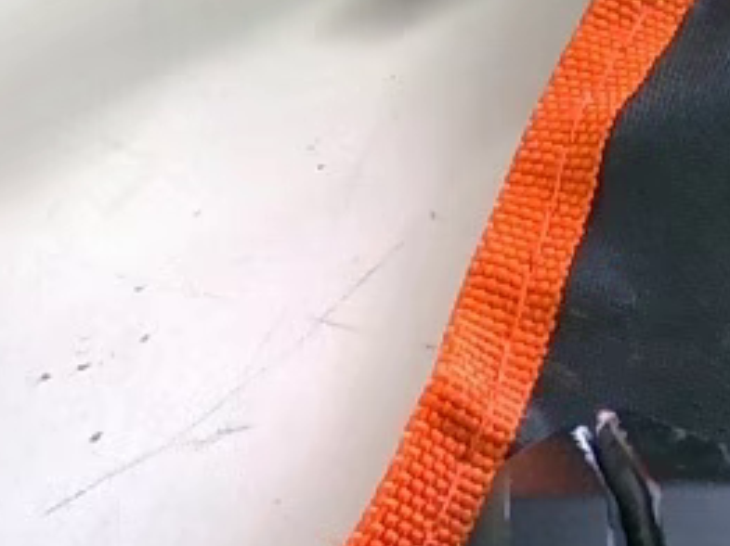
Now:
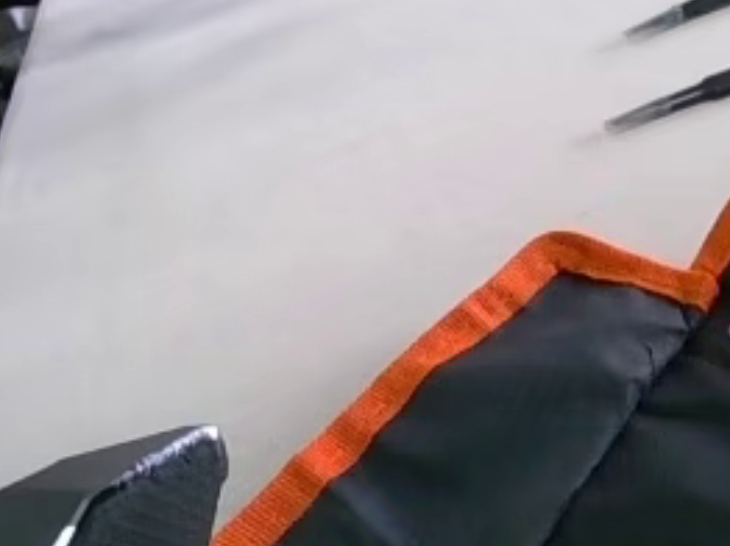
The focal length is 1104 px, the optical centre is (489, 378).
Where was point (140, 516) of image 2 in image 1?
on the gripper
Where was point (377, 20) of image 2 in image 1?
out of view
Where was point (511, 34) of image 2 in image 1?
out of view
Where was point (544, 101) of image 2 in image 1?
out of view
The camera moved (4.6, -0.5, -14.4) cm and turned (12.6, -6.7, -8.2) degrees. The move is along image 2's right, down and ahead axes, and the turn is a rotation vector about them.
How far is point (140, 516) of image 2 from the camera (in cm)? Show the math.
In image 1: it moves with the camera, so can't triangulate
Depth ≈ 8.0 cm
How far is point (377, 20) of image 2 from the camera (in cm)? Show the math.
In image 1: out of view, so can't triangulate
Depth ≈ 46.1 cm
